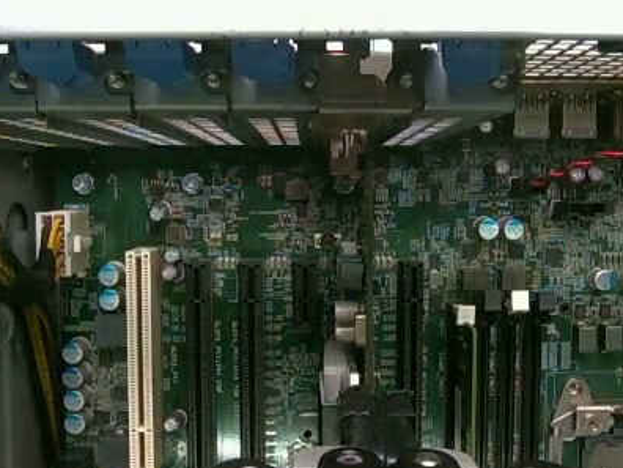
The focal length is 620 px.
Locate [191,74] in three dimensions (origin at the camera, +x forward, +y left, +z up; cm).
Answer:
(12.5, 2.4, 3.2)

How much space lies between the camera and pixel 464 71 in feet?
0.404

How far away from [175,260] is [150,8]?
0.517 feet

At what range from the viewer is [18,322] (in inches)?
8.81

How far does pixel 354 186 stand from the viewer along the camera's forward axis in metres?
0.242

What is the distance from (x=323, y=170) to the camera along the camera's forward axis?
0.241 m

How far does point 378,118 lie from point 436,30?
51mm

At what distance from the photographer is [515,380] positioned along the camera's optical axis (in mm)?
243

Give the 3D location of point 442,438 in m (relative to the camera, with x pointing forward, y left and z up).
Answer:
(0.244, -0.052, -0.081)

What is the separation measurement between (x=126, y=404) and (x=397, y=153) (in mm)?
144

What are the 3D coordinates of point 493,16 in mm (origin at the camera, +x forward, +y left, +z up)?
(90, -27, 32)

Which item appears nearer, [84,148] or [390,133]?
[390,133]

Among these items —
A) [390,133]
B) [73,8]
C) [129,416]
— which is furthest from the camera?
[129,416]

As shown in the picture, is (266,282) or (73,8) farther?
(266,282)

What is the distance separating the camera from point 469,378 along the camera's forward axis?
22.0 centimetres

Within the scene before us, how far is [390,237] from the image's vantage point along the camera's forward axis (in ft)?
0.793

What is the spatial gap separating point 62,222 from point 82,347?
0.052 m

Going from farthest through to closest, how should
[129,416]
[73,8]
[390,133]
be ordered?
[129,416]
[390,133]
[73,8]

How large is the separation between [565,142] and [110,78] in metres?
0.177

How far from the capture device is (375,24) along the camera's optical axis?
0.090 metres

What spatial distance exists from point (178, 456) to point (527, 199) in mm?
170

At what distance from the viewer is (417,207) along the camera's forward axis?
241 millimetres

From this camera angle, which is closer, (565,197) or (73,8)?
(73,8)
